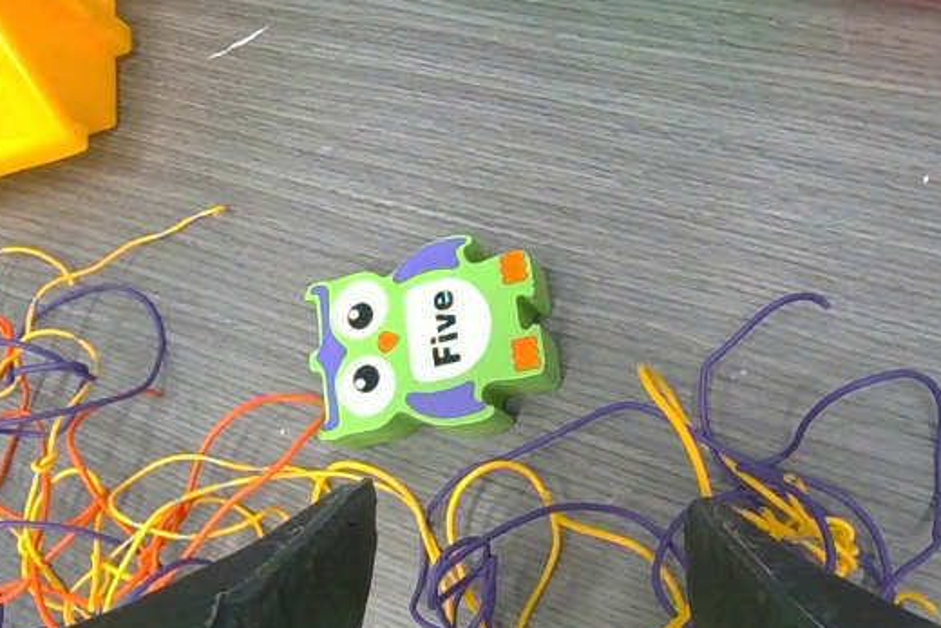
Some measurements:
Q: lateral offset of the orange bin at pixel column 11, row 93 from the end effector's fingertips. Use centimeters. A rough figure will do.
left: 16 cm
my fingertips and the owl toy: how far apart, in centimeters? A rough figure will do.
8 cm
How far does the arm still need to advance before the fingertips are even with the orange bin at pixel column 11, row 93, in centimeters? A rough figure will do.
15 cm
